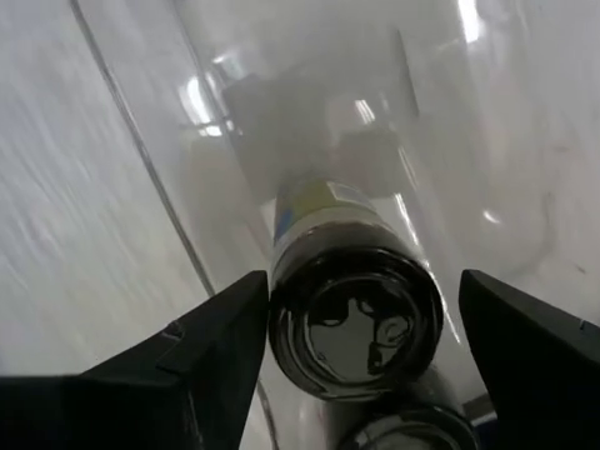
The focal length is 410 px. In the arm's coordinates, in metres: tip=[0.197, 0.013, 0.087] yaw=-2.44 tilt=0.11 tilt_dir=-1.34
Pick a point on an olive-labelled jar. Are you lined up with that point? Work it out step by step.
Olive-labelled jar: at (355, 319)
Spot straight below the gripper: (375, 293)
Offset right in the picture ~ -0.006 m
Offset up in the picture ~ -0.002 m
Picture right, in the arm's axes = (cos(yaw), sin(yaw)) = (cos(-2.44), sin(-2.44)) = (-0.764, -0.645)
Picture up, in the arm's axes = (-sin(yaw), cos(yaw)) = (0.645, -0.764)
Move = offset right * picture right + offset up * picture up = -0.006 * (-0.764, -0.645) + (-0.002) * (0.645, -0.764) = (0.003, 0.005) m
Goal = tip + move = (0.197, 0.013) + (0.003, 0.005) = (0.200, 0.018) m
Length of the move = sqrt(0.003**2 + 0.005**2) = 0.006 m
Lined up (within 0.02 m)? 0.006 < 0.02, so yes
